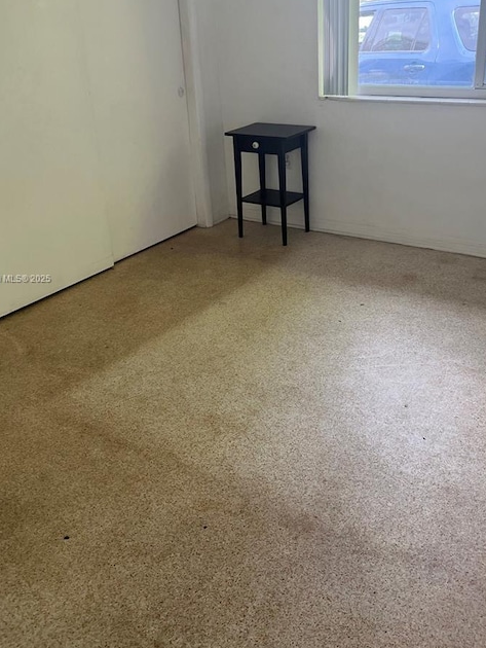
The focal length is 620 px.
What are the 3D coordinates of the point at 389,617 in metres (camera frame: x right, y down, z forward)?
(0.38, 0.76, 1.67)

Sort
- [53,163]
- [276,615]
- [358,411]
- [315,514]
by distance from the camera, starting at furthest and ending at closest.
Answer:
[53,163], [358,411], [315,514], [276,615]

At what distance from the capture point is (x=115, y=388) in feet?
8.85

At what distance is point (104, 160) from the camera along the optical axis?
370 cm

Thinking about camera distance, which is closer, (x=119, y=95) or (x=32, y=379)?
(x=32, y=379)

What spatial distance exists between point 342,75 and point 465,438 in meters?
2.55

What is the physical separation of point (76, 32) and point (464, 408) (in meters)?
2.75

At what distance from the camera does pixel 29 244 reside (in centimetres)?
335

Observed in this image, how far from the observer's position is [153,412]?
8.27 ft

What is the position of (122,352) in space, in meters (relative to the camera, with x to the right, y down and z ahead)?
(-0.57, 0.13, 2.97)

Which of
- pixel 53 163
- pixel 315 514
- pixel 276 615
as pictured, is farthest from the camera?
pixel 53 163

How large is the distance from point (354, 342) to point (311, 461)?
0.87 metres

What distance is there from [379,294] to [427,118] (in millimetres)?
1140

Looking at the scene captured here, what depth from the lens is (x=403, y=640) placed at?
1.62 meters

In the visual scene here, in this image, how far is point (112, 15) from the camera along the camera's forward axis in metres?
3.50

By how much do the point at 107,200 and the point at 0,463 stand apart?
1959mm

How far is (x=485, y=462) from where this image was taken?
217cm

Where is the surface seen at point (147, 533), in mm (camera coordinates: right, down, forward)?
(-296, 646, 1970)

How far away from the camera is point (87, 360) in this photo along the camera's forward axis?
2.92 meters

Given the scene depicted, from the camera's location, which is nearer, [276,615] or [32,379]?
[276,615]

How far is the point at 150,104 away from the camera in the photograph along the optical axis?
391cm

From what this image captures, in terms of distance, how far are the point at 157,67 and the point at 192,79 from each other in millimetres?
282

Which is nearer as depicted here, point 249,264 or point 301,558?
point 301,558
